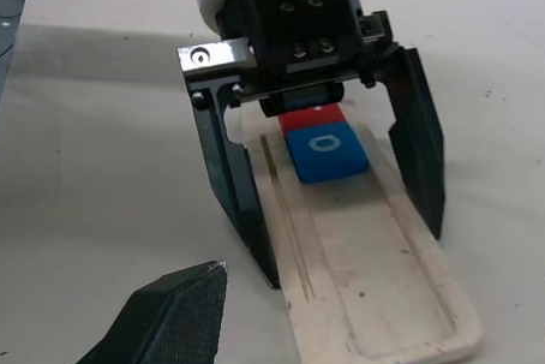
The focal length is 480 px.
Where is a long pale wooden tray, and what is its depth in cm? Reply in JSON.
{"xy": [377, 302], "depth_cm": 17.3}
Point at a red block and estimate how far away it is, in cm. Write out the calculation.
Location: (310, 119)
Edge pixels: (281, 124), (341, 111)
Size in the image = √((341 − 281)² + (124 − 111)²) = 61 px
Real size ≈ 3.2 cm
Distance = focal length × real size ÷ size in the image = 480 × 3.2 ÷ 61 = 25.2 cm
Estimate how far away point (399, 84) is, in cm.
20.0
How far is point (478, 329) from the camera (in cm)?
16.7
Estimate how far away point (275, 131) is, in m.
0.246
